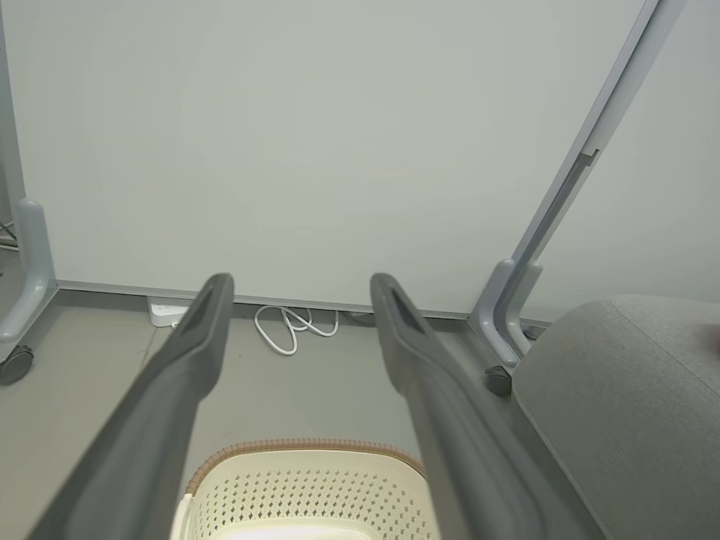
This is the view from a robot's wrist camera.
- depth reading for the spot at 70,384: 0.557 m
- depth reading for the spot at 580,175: 0.779 m
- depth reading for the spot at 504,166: 0.729 m
